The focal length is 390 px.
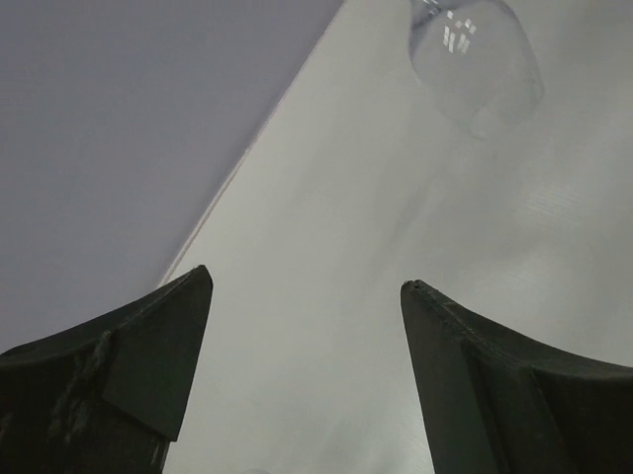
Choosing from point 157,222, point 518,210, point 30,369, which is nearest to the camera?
point 30,369

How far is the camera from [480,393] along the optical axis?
78mm

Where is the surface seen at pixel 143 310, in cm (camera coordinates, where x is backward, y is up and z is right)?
(-10.9, -1.9, -4.9)

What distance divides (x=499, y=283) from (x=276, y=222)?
33.0cm

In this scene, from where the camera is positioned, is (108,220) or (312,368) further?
(108,220)

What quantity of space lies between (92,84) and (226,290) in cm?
33.3

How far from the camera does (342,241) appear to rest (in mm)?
544

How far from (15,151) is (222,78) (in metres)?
0.30

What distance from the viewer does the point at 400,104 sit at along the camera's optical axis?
57.3cm

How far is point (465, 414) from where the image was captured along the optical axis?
86mm

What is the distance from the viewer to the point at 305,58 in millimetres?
698

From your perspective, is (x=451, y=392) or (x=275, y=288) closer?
(x=451, y=392)

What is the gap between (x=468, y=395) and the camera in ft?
0.28

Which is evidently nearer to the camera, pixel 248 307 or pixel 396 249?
pixel 396 249

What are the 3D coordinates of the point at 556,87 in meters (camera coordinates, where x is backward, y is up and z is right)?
(-0.476, 0.192, 0.295)

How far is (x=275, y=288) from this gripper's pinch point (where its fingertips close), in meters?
0.43

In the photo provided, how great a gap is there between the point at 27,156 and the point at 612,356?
2.208 feet

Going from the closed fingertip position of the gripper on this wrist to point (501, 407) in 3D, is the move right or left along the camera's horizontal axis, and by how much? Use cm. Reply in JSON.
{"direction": "right", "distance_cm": 3.9}

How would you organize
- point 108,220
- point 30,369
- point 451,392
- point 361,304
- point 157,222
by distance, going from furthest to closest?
point 157,222 > point 108,220 > point 361,304 > point 451,392 > point 30,369

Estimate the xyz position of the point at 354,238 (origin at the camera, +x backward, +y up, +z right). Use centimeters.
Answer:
(-53.7, 0.5, 4.9)

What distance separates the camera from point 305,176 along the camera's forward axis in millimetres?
611

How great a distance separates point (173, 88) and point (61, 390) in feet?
1.87

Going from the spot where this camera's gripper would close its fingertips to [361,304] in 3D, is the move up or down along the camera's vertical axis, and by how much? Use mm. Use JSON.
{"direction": "down", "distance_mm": 63}

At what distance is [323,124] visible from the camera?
626 millimetres

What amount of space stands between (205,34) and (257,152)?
7.77 inches

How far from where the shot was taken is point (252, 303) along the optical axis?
22.82 inches

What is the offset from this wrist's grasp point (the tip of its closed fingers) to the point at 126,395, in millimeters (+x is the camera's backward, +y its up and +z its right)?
(64, -15, -36)
